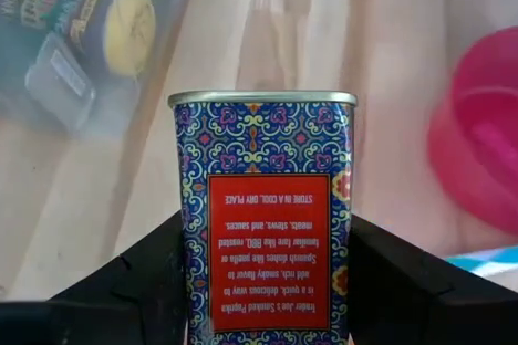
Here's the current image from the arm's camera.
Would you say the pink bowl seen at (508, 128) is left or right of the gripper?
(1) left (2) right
(2)
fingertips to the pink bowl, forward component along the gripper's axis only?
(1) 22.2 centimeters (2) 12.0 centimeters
(2)
